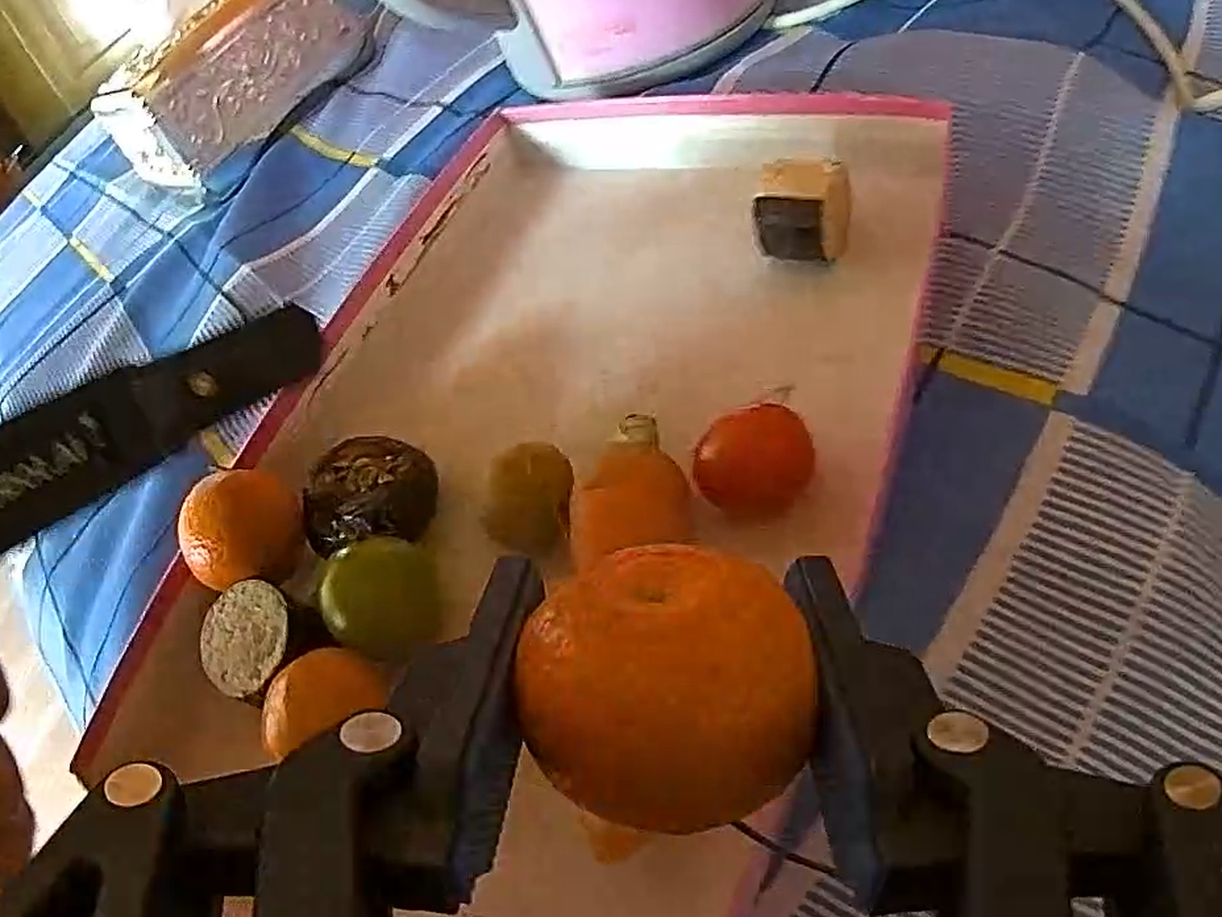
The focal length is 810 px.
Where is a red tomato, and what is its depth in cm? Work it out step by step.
Location: (755, 455)
Opposite edges: (719, 507), (792, 410)
Size in the image = √((792 − 719)² + (507 − 410)²) = 121 px
Physical size ≈ 2.9 cm
Depth = focal length × physical size ÷ size in the image = 810 × 2.9 ÷ 121 = 19.4 cm
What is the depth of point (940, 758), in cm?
7.2
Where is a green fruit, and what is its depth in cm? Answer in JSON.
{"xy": [382, 597], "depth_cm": 19.0}
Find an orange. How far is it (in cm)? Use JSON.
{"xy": [666, 675], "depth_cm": 8.5}
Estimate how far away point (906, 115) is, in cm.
24.8
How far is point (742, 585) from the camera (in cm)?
9.6
